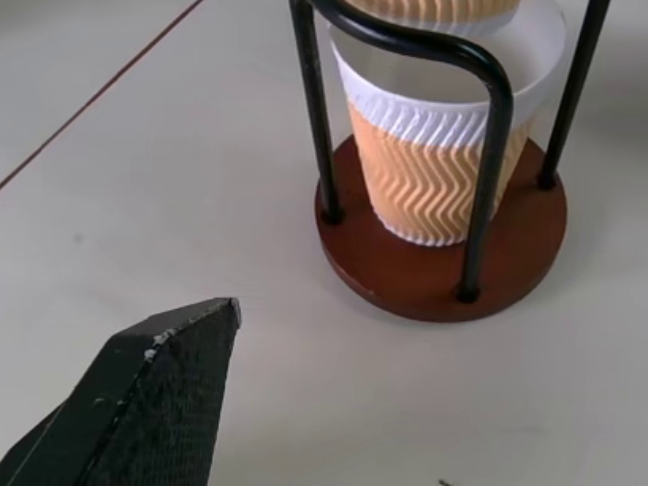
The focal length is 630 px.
**How far is the surface at (84, 179) from me, looking through this camera? Round it. Write numbers in words.**
Twenty-eight centimetres

**Do you have the holder in sight?**
Yep

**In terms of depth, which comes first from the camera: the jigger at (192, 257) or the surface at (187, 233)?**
Not found

**Give me the range from the camera to the surface at (70, 68). Round it. Write numbers in words.**
Thirty-two centimetres

